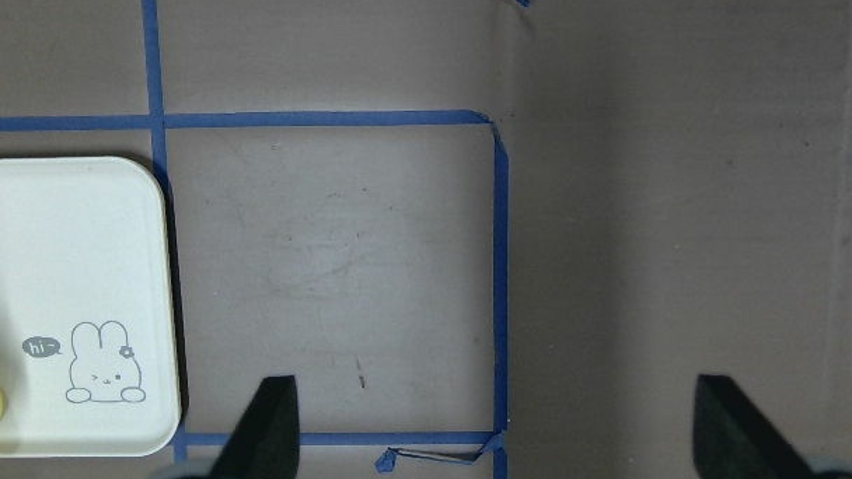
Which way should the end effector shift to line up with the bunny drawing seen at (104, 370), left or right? Relative to my fingers, the bunny drawing seen at (104, 370) is on my left.
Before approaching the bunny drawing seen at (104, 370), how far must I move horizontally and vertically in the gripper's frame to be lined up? The in-plane displacement from the gripper axis to the bunny drawing seen at (104, 370) amounts to 27.1 cm left and 13.6 cm down.
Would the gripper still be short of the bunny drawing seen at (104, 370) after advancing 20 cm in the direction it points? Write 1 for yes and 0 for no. 1
